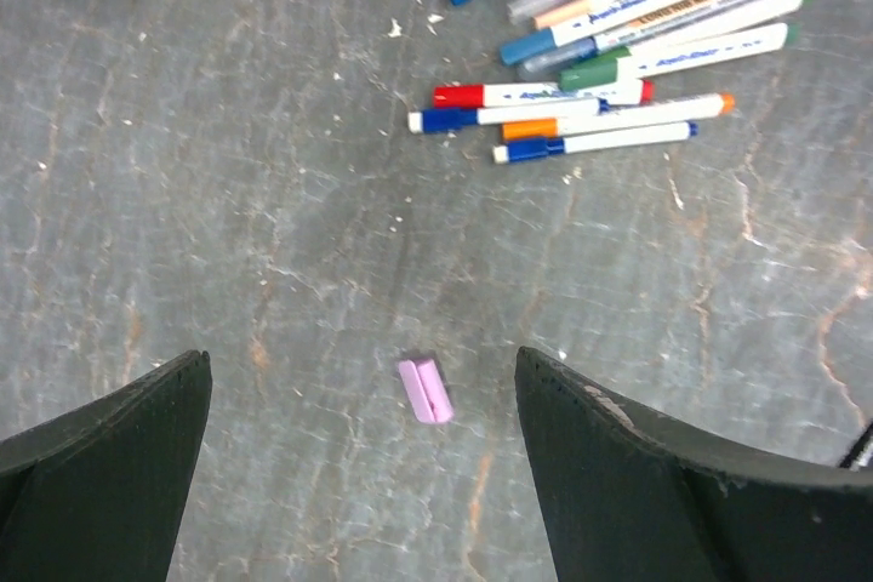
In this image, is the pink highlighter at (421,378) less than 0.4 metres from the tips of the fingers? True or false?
True.

